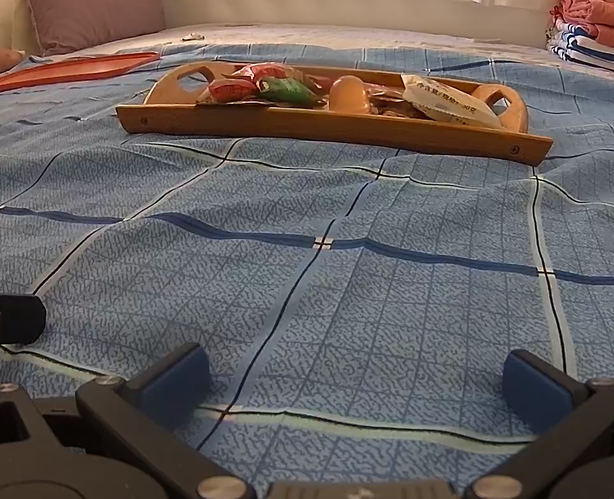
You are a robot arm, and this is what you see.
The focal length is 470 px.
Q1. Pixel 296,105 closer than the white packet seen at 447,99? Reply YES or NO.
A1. NO.

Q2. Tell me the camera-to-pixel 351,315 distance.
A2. About 18 centimetres.

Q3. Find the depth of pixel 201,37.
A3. About 120 centimetres.

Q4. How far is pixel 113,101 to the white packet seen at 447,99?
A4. About 37 centimetres.

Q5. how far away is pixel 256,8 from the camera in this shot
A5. About 165 centimetres.

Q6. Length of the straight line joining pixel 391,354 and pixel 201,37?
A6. About 125 centimetres.

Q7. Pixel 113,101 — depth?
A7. About 50 centimetres.

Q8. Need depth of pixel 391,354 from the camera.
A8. About 16 centimetres.

